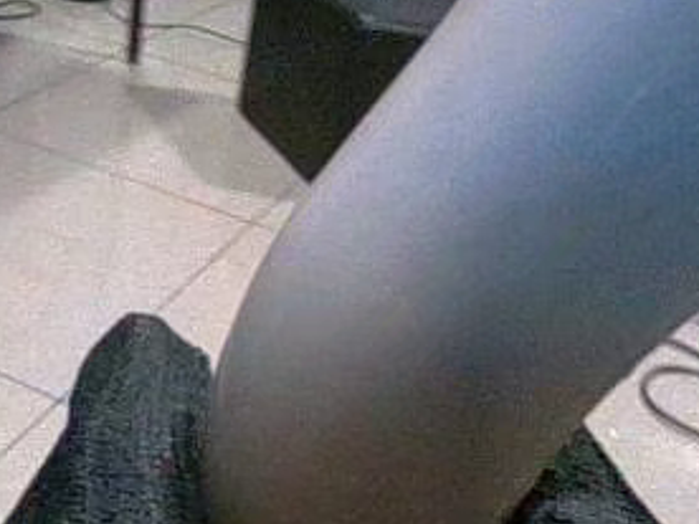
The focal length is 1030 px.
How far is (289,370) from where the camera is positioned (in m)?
0.07

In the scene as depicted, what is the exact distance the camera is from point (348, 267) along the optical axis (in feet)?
0.22

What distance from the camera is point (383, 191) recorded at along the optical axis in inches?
2.63

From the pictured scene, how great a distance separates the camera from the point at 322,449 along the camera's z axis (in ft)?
0.21

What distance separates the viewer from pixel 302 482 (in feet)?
0.21

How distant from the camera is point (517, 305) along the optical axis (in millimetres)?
60

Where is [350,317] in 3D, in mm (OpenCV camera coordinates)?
(0, 3, 64)

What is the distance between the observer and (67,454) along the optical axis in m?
0.07

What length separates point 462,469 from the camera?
6.1 centimetres

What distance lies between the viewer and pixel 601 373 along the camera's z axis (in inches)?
2.55
